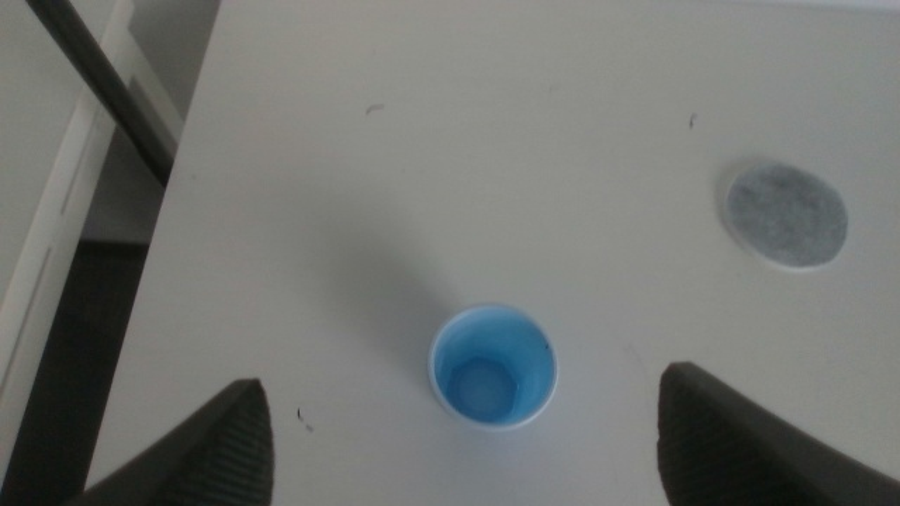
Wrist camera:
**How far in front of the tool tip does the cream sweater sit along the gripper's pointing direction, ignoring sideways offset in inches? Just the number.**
not in frame

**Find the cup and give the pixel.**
(x=491, y=367)

